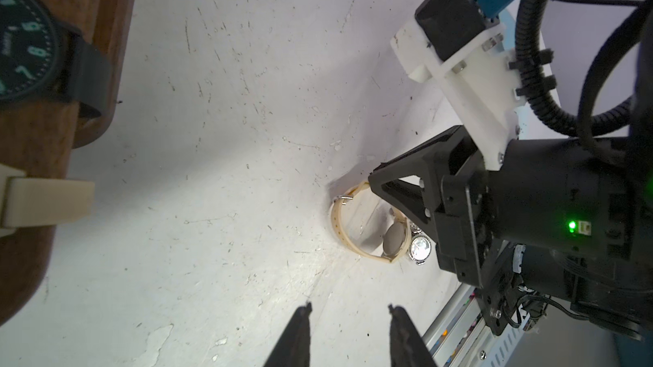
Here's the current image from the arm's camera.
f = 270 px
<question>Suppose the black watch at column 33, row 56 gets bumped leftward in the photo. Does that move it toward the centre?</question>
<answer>no</answer>
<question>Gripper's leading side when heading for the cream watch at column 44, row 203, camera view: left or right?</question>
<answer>left</answer>
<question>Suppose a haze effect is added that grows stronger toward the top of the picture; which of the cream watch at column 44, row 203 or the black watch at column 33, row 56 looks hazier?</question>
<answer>the black watch</answer>
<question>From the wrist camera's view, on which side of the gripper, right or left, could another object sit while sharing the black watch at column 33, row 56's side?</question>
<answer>left</answer>
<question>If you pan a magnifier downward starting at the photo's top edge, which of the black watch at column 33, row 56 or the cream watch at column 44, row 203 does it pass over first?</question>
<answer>the black watch</answer>
